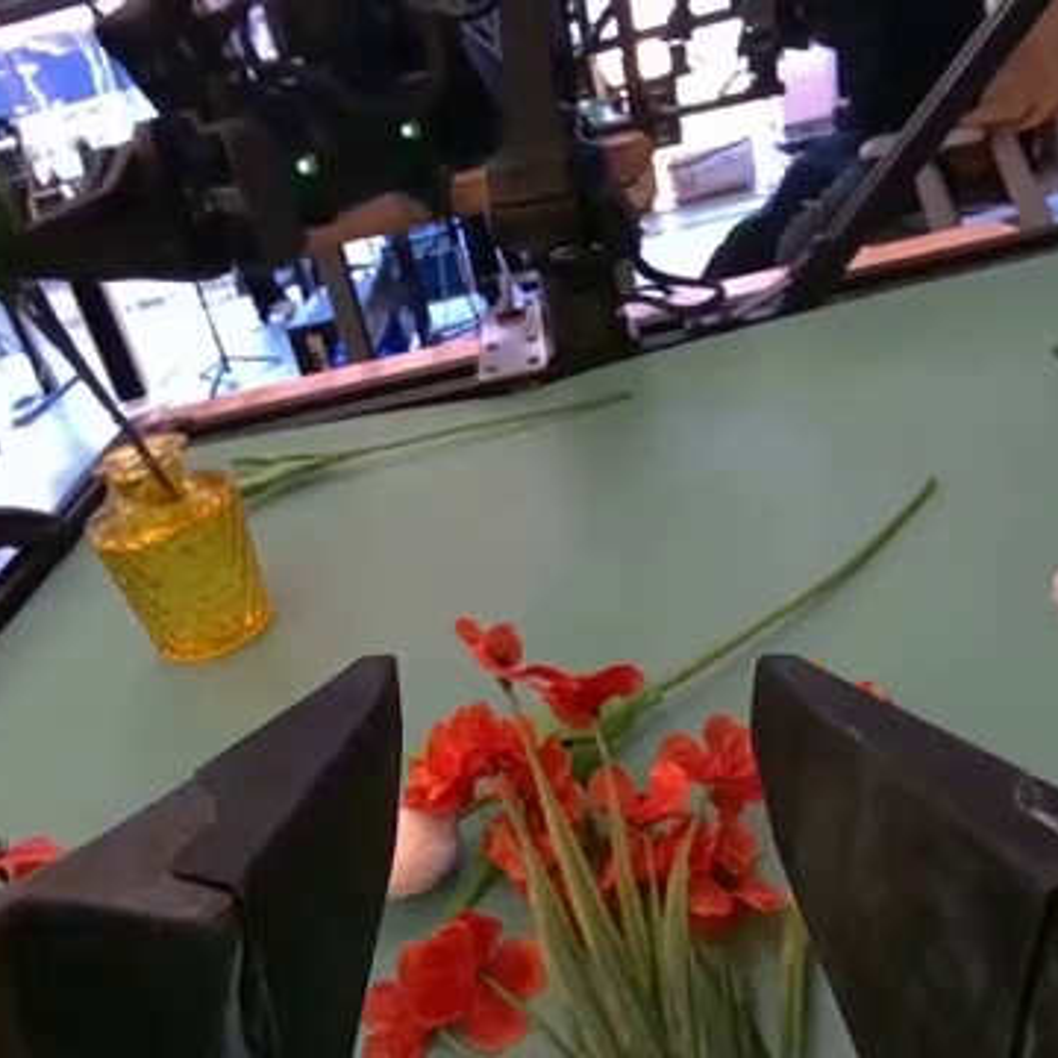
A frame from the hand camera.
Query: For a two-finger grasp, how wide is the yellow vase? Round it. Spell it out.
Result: Six centimetres
